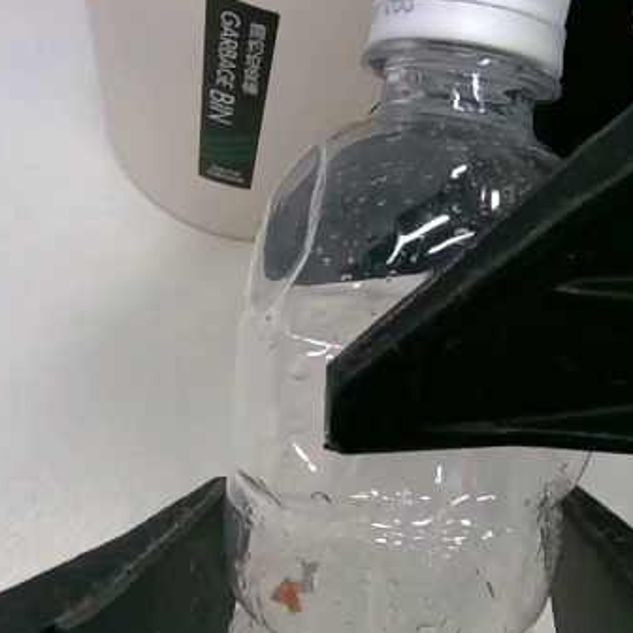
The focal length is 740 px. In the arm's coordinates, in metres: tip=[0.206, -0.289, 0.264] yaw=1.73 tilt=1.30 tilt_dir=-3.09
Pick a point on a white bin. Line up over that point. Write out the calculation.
White bin: at (228, 48)
Going straight down, the gripper lands at: (396, 496)
Error right in the image ≈ -0.044 m
Error up in the image ≈ 0.198 m
Image right, in the arm's axes = (cos(yaw), sin(yaw)) = (cos(1.73), sin(1.73)) = (-0.159, 0.987)
Image up, in the arm's axes = (-sin(yaw), cos(yaw)) = (-0.987, -0.159)
Move = error right * image right + error up * image up = -0.044 * (-0.159, 0.987) + 0.198 * (-0.987, -0.159) = (-0.188, -0.075) m
Target = tip + move = (0.206, -0.289) + (-0.188, -0.075) = (0.018, -0.364) m
Length of the move = sqrt((-0.188)^2 + (-0.075)^2) = 0.202 m
Lined up before the move (within 0.02 m)? 0.202 >= 0.02, so no
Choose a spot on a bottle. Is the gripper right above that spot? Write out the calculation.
Bottle: at (390, 571)
Going straight down, the gripper lands at: (396, 496)
Error right in the image ≈ -0.007 m
Error up in the image ≈ -0.019 m
Image right, in the arm's axes = (cos(yaw), sin(yaw)) = (cos(1.73), sin(1.73)) = (-0.159, 0.987)
Image up, in the arm's axes = (-sin(yaw), cos(yaw)) = (-0.987, -0.159)
Move = error right * image right + error up * image up = -0.007 * (-0.159, 0.987) + (-0.019) * (-0.987, -0.159) = (0.020, -0.004) m
Target = tip + move = (0.206, -0.289) + (0.020, -0.004) = (0.226, -0.293) m
Length of the move = sqrt(0.020^2 + (-0.004)^2) = 0.02040 m
Lined up (within 0.02 m)? 0.02040 >= 0.02, so no
